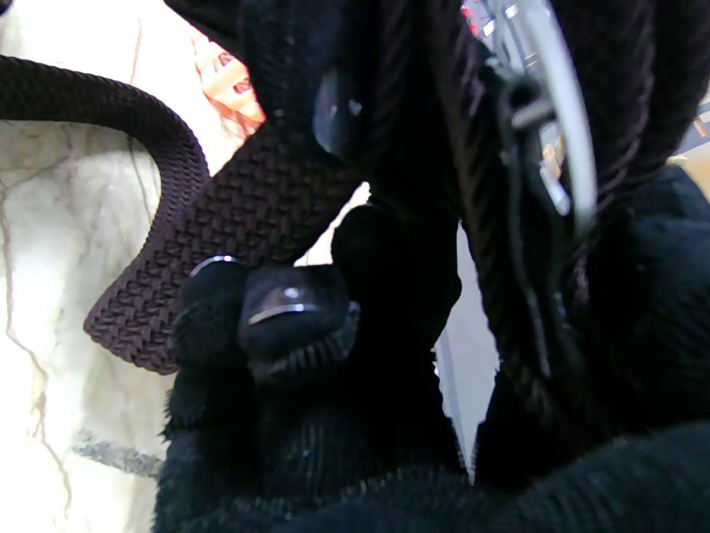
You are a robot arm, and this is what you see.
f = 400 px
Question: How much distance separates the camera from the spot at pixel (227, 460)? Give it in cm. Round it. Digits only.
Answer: 8

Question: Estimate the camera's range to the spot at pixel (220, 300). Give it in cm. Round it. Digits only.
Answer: 9

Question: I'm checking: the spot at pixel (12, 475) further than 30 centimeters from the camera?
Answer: no

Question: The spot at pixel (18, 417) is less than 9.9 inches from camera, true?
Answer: yes

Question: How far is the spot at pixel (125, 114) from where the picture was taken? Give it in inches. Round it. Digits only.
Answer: 9

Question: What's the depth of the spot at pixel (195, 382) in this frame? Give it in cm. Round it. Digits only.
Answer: 9

